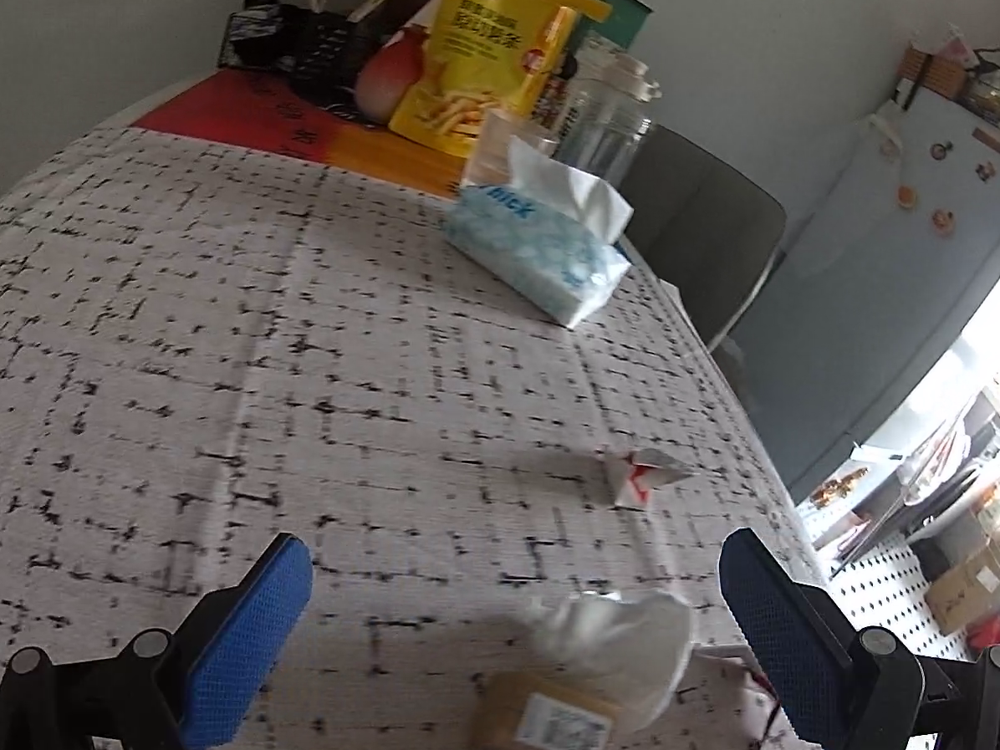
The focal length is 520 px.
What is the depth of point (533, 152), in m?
0.38
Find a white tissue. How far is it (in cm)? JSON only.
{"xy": [585, 198], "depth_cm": 39.9}
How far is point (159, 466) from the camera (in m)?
0.18
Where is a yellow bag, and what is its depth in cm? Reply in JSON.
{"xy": [506, 21], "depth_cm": 53.9}
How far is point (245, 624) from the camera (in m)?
0.08
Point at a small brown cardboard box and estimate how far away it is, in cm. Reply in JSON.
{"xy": [534, 719], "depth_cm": 15.2}
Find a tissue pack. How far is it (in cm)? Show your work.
Location: (529, 243)
Edge pixels: (507, 282), (559, 211)
Size in the image = sqrt((559 - 507)^2 + (282 - 211)^2) = 88 px
Real size: about 7.3 cm
Depth = focal length * real size / size in the image = 520 * 7.3 / 88 = 43.1 cm
